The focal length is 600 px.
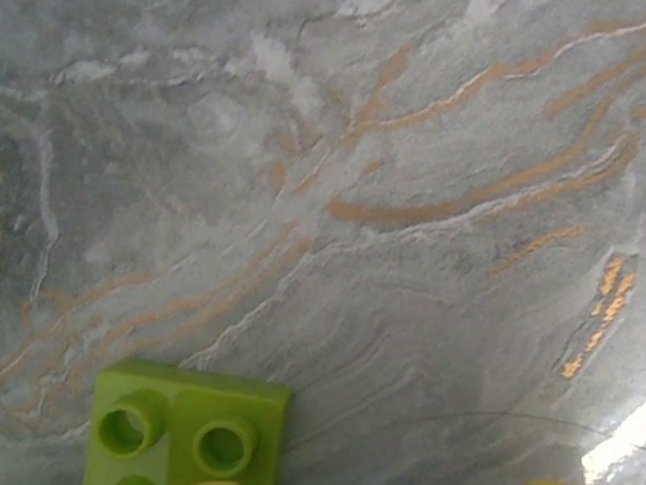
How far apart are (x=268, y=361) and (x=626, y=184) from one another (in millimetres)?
69

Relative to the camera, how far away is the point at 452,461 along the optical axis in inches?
4.05

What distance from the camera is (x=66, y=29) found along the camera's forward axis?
110 millimetres

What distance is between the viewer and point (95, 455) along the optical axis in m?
0.099

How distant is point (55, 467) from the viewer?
11.1 cm

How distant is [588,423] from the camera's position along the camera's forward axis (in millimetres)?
100

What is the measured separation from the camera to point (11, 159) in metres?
0.111

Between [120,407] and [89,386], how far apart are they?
0.056 ft

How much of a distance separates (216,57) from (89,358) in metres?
0.058

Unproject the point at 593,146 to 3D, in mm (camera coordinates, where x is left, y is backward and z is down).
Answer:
(-46, -100, -16)

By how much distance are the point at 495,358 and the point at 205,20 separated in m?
0.077

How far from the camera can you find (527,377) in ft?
0.332

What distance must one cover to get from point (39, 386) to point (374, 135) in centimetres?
7.5

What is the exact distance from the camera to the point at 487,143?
0.334ft

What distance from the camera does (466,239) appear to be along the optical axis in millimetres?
102

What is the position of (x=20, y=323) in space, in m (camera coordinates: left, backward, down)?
(0.054, -0.112, 0.015)

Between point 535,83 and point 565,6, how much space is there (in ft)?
0.044

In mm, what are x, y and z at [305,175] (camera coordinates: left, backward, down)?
(3, -105, -11)
